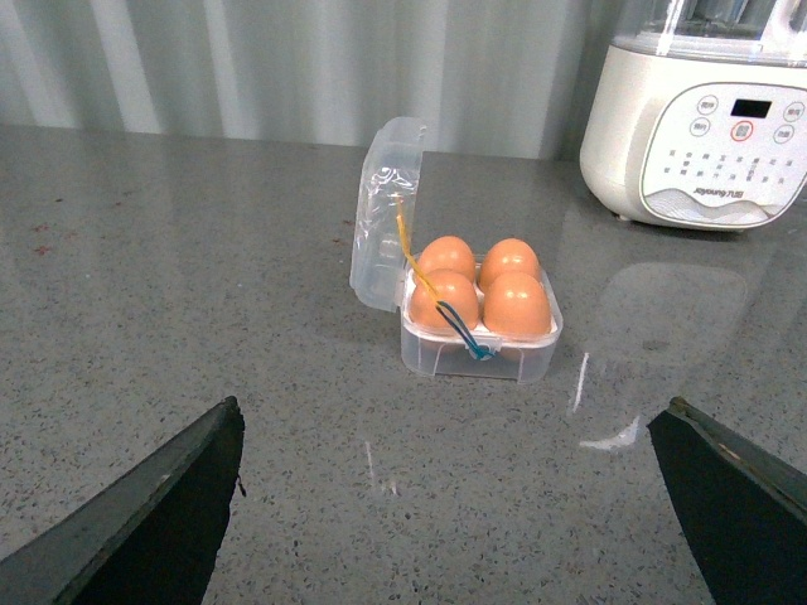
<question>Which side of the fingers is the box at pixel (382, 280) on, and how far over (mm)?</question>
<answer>20 mm left.</answer>
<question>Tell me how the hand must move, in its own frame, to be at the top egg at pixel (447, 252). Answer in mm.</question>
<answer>21 mm right / 63 mm down / 228 mm forward.</answer>
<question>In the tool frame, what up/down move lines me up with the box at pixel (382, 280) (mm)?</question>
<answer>66 mm down.</answer>
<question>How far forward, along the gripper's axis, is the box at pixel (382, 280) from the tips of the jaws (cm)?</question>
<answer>19.2 cm.</answer>
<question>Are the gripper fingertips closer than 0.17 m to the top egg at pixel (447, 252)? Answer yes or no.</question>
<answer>No.</answer>
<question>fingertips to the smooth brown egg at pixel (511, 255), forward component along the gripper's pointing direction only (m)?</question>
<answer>0.226 m.</answer>
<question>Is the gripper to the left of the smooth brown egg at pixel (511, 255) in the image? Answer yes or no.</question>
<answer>Yes.</answer>
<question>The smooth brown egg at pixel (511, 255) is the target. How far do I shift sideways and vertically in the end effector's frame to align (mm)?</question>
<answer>63 mm right / 65 mm down.</answer>
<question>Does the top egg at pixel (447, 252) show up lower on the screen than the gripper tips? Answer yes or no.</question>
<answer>No.</answer>
